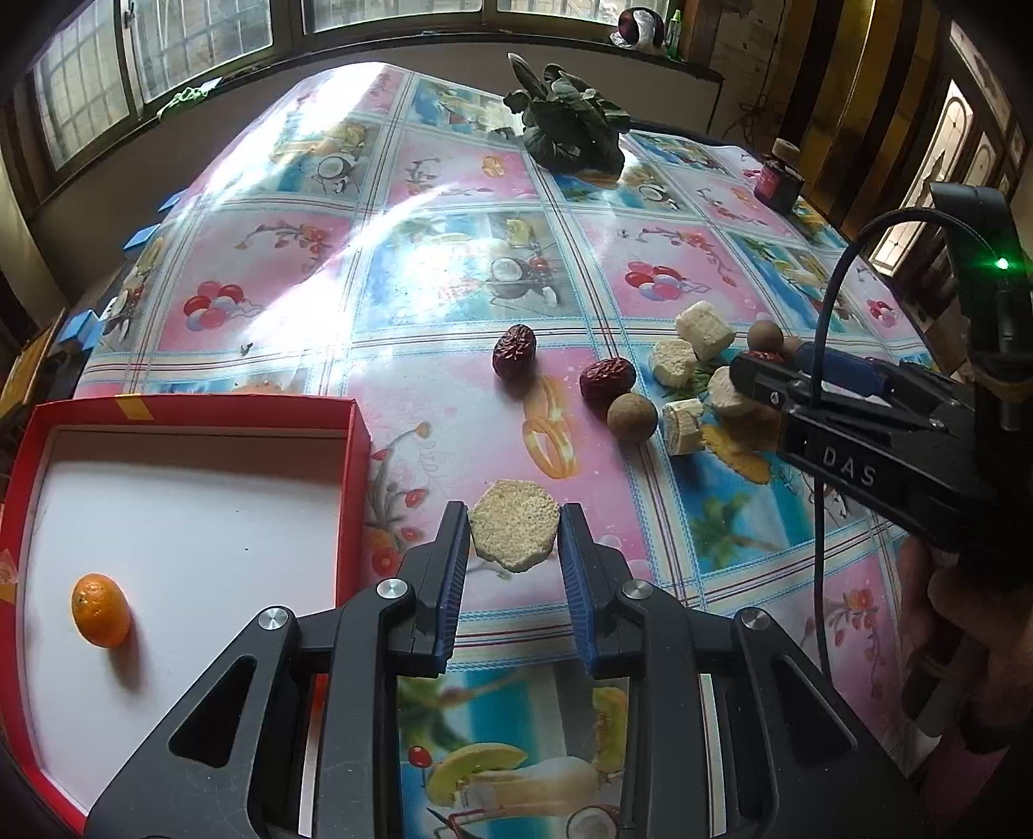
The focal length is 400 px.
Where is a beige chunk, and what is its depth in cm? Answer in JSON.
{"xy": [514, 519], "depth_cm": 11.1}
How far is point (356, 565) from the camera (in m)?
0.14
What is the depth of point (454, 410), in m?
0.18
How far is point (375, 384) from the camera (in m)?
0.18
